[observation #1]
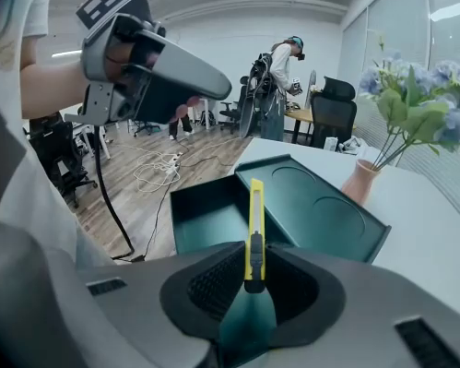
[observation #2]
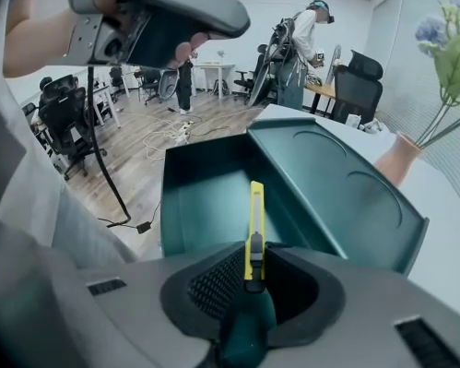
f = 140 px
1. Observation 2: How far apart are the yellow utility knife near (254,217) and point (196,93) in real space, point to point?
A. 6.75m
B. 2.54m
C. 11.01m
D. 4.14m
D.
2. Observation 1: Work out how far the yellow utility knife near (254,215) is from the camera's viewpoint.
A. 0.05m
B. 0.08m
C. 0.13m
C.
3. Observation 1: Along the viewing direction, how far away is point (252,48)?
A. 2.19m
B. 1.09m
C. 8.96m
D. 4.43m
A.
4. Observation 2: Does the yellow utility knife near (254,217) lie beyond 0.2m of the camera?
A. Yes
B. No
B.
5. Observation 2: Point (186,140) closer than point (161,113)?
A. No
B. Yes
B.
